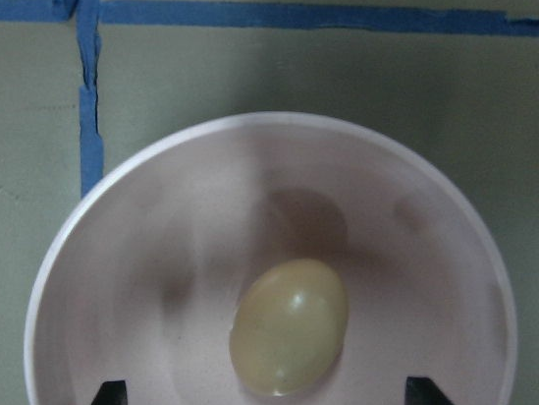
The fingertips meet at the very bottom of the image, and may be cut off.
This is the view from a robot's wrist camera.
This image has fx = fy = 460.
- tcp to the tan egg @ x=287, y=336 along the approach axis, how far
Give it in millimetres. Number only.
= 15
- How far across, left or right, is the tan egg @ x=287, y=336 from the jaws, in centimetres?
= right by 1
